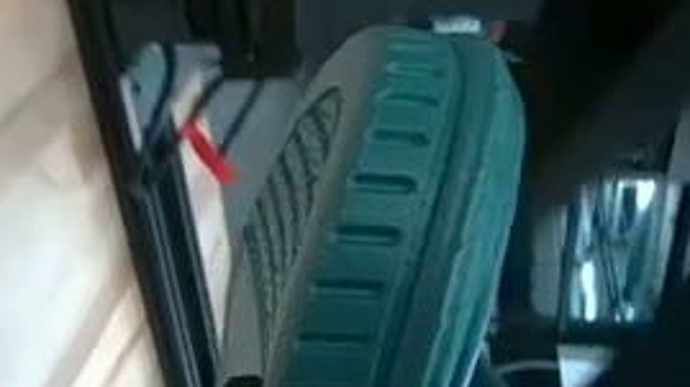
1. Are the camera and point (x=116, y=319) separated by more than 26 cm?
Yes
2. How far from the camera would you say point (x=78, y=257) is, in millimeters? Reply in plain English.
Along the camera's viewing axis, point (x=78, y=257) is 478 mm out.
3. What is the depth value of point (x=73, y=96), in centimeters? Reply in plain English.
Looking through the camera, point (x=73, y=96) is about 47.2 cm away.
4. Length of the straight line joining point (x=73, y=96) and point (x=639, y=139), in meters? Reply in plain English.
The straight-line distance between point (x=73, y=96) and point (x=639, y=139) is 0.390 m.
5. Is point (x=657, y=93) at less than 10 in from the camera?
Yes
